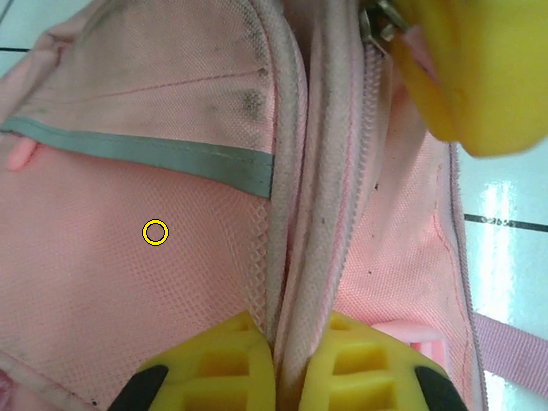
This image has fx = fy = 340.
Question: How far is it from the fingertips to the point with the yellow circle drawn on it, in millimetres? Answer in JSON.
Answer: {"result_mm": 63}

